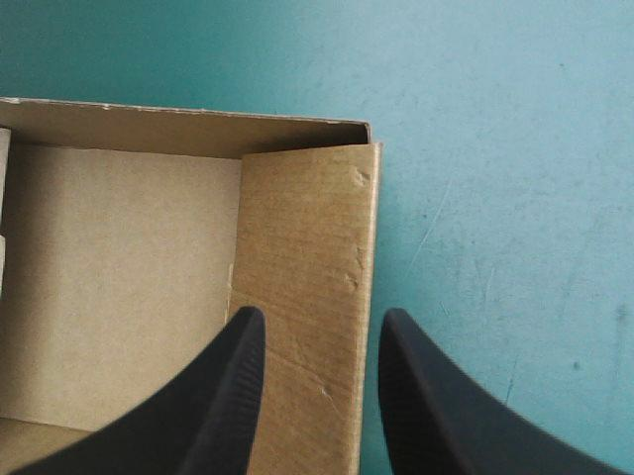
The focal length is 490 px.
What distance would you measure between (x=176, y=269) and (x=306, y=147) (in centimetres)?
11.7

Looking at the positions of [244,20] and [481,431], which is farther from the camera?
[244,20]

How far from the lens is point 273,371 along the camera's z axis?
226 millimetres

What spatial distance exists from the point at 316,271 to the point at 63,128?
0.160 metres

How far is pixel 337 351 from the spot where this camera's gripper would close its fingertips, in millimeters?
78

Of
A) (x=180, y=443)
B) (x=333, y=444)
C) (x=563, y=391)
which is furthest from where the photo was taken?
(x=563, y=391)

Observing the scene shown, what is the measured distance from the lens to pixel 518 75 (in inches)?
11.36

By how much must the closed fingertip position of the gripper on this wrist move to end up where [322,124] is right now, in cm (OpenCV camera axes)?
(0.1, -7.0, 8.3)

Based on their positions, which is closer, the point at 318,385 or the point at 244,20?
the point at 318,385

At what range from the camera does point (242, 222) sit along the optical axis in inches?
10.52

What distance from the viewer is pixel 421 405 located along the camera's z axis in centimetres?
8.1

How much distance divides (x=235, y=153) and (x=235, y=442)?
0.691 feet

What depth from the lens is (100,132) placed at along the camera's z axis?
0.263 metres

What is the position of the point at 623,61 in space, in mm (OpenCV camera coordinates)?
(176, -87, 282)

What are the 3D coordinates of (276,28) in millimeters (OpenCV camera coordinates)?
(-24, -117, 307)

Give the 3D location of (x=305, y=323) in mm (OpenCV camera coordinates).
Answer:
(-5, 47, 213)

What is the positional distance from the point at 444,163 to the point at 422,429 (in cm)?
22.8

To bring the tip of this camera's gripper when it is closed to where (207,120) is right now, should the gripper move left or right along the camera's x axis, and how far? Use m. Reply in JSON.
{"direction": "left", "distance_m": 0.050}

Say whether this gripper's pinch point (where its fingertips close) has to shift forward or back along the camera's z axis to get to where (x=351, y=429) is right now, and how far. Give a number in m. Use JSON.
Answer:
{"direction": "forward", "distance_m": 0.065}

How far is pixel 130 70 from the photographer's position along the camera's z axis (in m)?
0.318

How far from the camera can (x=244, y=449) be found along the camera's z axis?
0.327 feet

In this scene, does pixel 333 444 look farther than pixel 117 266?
No

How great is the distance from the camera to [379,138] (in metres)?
0.295

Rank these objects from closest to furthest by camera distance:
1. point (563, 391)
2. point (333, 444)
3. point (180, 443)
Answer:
point (180, 443) < point (333, 444) < point (563, 391)

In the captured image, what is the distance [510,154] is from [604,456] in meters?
0.175

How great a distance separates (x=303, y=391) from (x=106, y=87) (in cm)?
23.2

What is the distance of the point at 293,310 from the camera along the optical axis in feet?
0.723
